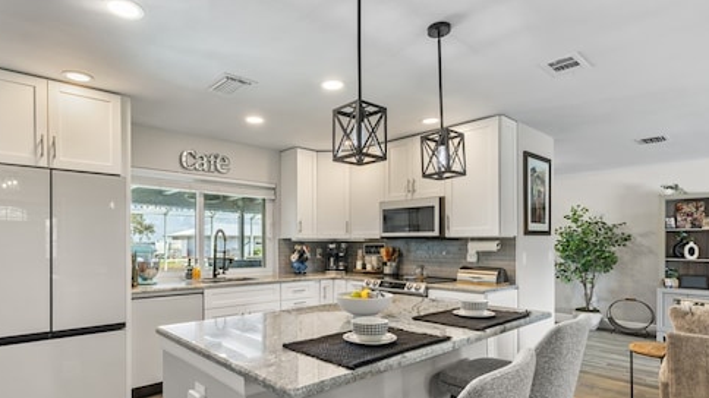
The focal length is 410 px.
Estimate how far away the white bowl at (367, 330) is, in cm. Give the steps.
Opposite edges: (352, 329), (387, 329)
Actual size ≈ 13.2 cm
Apparent size = 387 - 352 = 35 px
Depth = focal length × actual size / apparent size = 410 × 13.2 / 35 = 154.6 cm
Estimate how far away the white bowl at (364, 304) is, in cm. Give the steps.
Opposite edges: (338, 303), (391, 302)
Actual size ≈ 21.3 cm
Apparent size = √((391 - 338)² + (303 - 302)²) = 53 px
Depth = focal length × actual size / apparent size = 410 × 21.3 / 53 = 164.8 cm
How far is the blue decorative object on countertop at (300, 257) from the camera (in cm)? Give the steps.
Opposite edges: (302, 244), (297, 274)
Actual size ≈ 37.2 cm
Apparent size = √((302 - 297)² + (274 - 244)²) = 30 px
Depth = focal length × actual size / apparent size = 410 × 37.2 / 30 = 508.4 cm
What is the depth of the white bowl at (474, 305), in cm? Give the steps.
Opposite edges: (460, 306), (489, 305)
Actual size ≈ 14.6 cm
Apparent size = √((489 - 460)² + (306 - 305)²) = 29 px
Depth = focal length × actual size / apparent size = 410 × 14.6 / 29 = 206.4 cm
